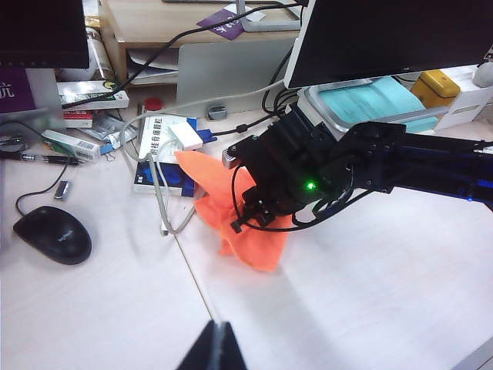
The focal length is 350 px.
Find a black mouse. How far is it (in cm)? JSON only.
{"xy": [50, 229], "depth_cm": 46.6}
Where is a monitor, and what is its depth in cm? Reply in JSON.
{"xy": [351, 40], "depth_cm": 53.7}
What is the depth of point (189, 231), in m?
0.551
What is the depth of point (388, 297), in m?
0.546
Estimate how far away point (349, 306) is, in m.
0.522
